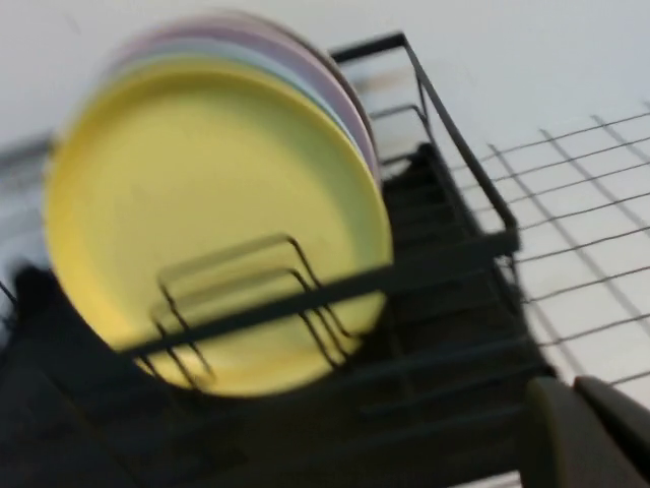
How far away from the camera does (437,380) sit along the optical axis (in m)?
0.36

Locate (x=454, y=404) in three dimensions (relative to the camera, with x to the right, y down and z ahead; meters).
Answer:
(0.077, 0.086, 0.347)

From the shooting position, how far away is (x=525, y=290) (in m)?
0.42

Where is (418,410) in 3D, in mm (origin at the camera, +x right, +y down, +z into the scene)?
(58, 91, 351)

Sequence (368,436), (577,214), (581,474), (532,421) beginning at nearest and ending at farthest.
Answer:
(581,474)
(532,421)
(368,436)
(577,214)

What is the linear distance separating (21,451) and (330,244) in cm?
24.6

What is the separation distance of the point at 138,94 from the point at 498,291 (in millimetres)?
257

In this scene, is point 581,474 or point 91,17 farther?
point 91,17

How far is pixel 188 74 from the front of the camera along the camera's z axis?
13.07 inches

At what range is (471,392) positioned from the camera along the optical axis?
0.35 meters

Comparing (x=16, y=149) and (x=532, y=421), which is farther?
(x=16, y=149)

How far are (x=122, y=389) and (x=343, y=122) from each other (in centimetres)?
24.0

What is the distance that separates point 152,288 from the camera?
39.8 centimetres

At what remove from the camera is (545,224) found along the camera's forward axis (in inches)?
18.30

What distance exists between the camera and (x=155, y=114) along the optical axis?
1.155 ft

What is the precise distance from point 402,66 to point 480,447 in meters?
0.34

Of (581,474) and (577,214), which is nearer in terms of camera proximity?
(581,474)

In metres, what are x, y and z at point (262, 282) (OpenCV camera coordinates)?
(-0.035, 0.020, 0.397)

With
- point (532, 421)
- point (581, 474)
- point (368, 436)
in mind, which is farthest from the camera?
point (368, 436)

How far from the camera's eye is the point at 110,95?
33.5 cm

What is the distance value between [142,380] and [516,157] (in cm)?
36.3

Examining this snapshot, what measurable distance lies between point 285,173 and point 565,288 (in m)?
0.20

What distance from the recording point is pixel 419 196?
50.8 centimetres
